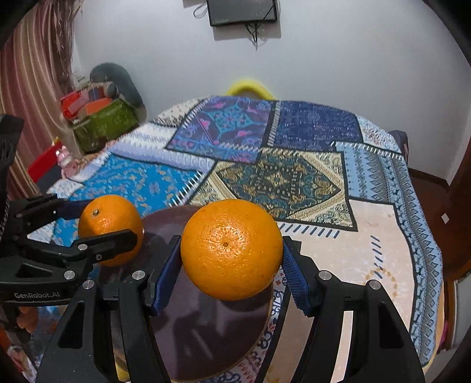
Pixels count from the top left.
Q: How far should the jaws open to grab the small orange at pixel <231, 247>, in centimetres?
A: Something like 5.8 cm.
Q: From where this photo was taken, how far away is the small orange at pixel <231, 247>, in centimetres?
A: It's about 8.9 cm away.
